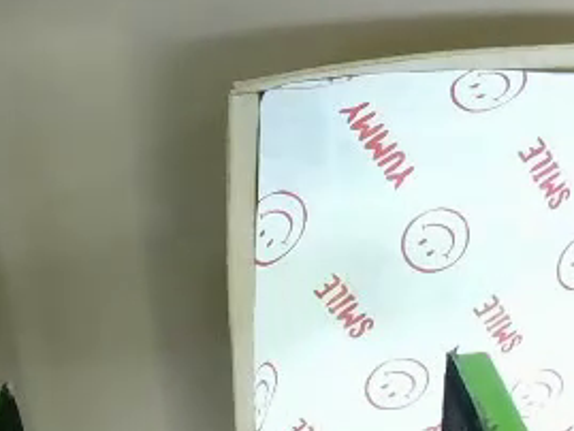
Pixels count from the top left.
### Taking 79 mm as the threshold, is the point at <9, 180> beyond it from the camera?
Yes

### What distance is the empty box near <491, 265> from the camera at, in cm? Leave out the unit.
19.7

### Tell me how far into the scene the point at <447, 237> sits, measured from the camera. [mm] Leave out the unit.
192

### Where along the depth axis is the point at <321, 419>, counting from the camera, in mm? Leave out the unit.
209

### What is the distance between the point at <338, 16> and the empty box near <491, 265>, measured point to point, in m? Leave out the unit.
0.077

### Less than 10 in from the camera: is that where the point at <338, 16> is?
Yes

